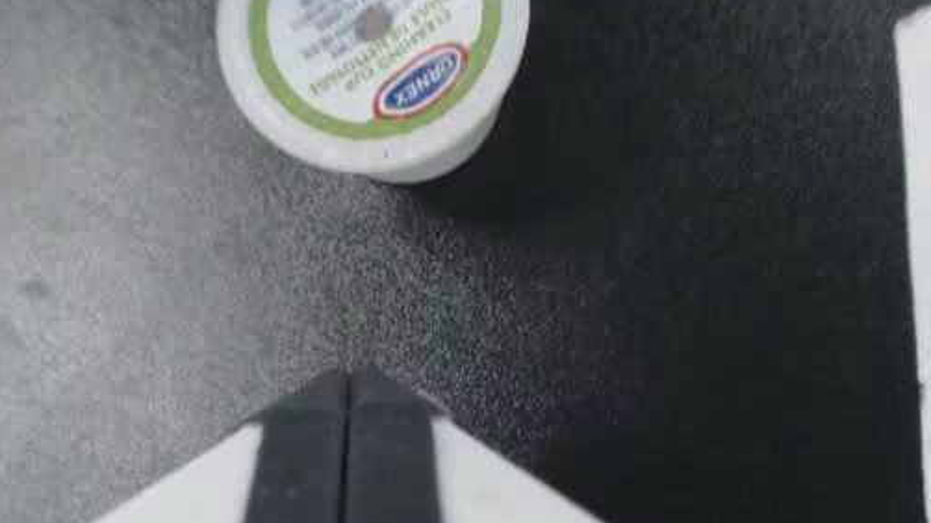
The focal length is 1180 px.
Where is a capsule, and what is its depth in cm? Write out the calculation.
Location: (373, 45)
Edge pixels: (221, 66), (518, 66)
Apparent span = 518 - 221 = 297 px
Real span ≈ 5.0 cm
Distance from the camera = focal length · real span / apparent span = 1180 · 5.0 / 297 = 19.9 cm
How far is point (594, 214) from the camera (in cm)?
21.8
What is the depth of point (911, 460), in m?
0.206
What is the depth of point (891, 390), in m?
0.207
